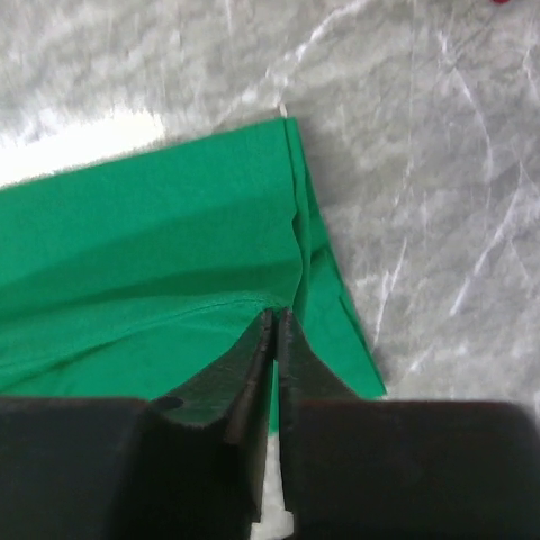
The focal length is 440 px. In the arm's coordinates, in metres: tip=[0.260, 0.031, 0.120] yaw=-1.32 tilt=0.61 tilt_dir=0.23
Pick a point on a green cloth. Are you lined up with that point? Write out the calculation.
Green cloth: at (99, 280)
Spot straight below the gripper: (282, 251)
Error right in the picture ≈ -0.107 m
Error up in the picture ≈ -0.018 m
Picture right, in the arm's axes = (cos(yaw), sin(yaw)) = (cos(-1.32), sin(-1.32)) = (0.248, -0.969)
Picture up, in the arm's axes = (-sin(yaw), cos(yaw)) = (0.969, 0.248)
Move = error right × picture right + error up × picture up = -0.107 × (0.248, -0.969) + (-0.018) × (0.969, 0.248) = (-0.044, 0.099) m
New position = tip + move = (0.260, 0.031) + (-0.044, 0.099) = (0.216, 0.130) m
Length of the move = √((-0.044)² + 0.099²) = 0.108 m
Lined up (within 0.02 m)? 0.108 ≥ 0.02, so no
